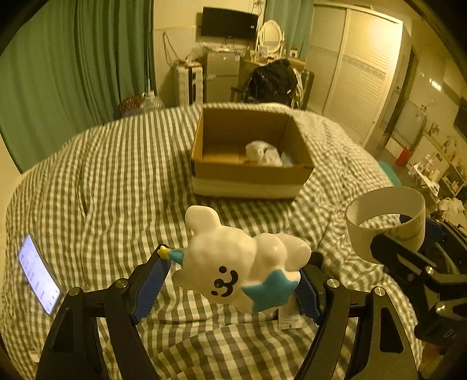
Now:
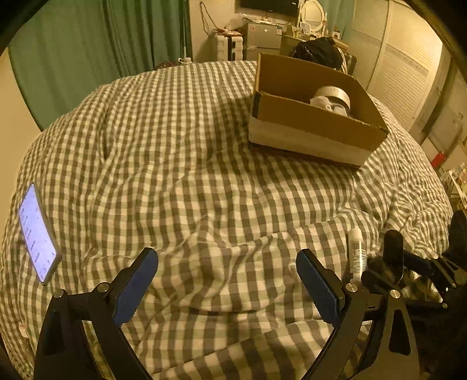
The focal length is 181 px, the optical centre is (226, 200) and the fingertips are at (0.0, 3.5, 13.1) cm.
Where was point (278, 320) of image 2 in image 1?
[220, 326]
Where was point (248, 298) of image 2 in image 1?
[197, 311]
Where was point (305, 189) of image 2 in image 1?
[240, 228]
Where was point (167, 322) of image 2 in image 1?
[146, 331]
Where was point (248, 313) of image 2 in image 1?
[199, 322]
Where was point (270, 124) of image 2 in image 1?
[207, 180]
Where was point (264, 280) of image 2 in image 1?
[206, 298]
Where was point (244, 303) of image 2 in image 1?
[194, 315]
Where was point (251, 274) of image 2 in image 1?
[197, 295]
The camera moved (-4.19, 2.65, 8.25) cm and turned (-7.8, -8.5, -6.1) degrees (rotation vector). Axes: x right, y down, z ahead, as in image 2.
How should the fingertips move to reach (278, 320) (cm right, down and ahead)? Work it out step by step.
Match in image 1: (220, 326)
Lens distortion: too large to triangulate
Depth by eye ≈ 13.6 cm
Right of the camera ≈ 4.8 cm
Down from the camera ≈ 11.1 cm
Offset = (right, down, depth) - fingertips = (4.8, 11.1, 13.6) - (0.0, 3.5, 13.1) = (4.8, 7.6, 0.5) cm
Would closing now pinch that exact spot? no
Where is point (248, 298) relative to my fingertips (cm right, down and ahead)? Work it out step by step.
Match in image 1: (197, 311)
Lens distortion: too large to triangulate
Depth by eye ≈ 15.0 cm
Right of the camera ≈ 2.1 cm
Down from the camera ≈ 9.1 cm
Offset = (right, down, depth) - fingertips = (2.1, 9.1, 15.0) - (0.0, 3.5, 13.1) = (2.1, 5.6, 1.9) cm
Would closing now pinch that exact spot? no
